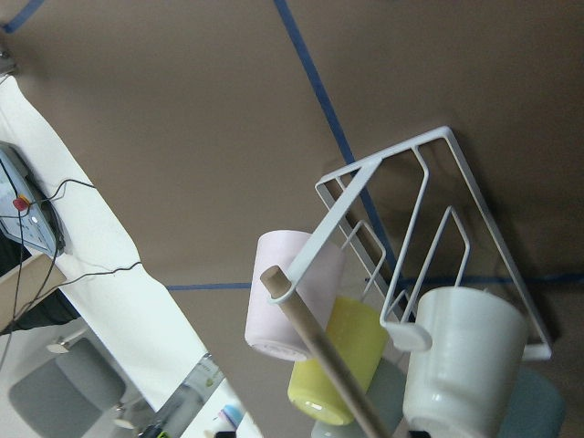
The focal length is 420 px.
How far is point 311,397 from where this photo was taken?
33.2 centimetres

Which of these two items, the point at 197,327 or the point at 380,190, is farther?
the point at 197,327

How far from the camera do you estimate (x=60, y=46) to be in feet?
1.556

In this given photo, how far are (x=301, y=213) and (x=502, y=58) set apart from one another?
234mm

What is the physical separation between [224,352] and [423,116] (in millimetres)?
531

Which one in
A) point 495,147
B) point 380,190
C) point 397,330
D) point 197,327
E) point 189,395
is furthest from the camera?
point 189,395

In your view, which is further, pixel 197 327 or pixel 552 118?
pixel 197 327

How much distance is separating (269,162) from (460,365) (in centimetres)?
25.6

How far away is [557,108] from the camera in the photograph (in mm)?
282

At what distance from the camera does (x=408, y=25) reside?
0.973 ft

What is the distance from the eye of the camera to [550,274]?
351 mm

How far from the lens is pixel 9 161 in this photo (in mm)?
862

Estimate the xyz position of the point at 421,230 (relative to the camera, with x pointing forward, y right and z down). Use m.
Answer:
(0.389, 0.118, 0.008)

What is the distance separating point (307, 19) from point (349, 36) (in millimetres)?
37

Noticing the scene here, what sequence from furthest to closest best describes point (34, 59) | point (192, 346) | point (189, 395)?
point (192, 346) → point (189, 395) → point (34, 59)

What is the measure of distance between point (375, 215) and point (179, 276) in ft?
1.169

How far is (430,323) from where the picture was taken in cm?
29.2

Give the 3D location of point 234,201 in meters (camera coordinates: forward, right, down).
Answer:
(0.487, -0.066, -0.023)

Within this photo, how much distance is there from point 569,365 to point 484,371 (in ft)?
0.643

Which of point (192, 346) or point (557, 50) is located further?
point (192, 346)

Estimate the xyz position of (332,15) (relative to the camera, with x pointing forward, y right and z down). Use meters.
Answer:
(0.317, 0.030, -0.154)

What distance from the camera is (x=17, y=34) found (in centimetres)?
49.6

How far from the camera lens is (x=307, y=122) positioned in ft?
1.253
